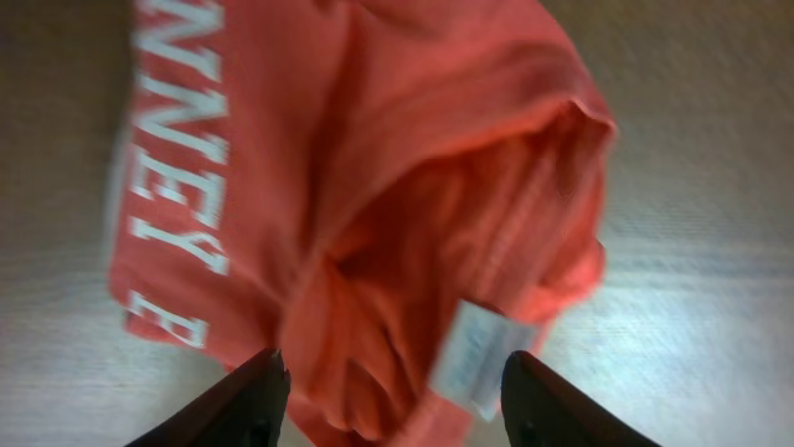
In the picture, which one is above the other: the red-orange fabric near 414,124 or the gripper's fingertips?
the red-orange fabric near 414,124
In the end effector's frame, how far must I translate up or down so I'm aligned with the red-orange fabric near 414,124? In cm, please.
4.1cm up
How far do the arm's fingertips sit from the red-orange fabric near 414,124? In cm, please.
9.4cm
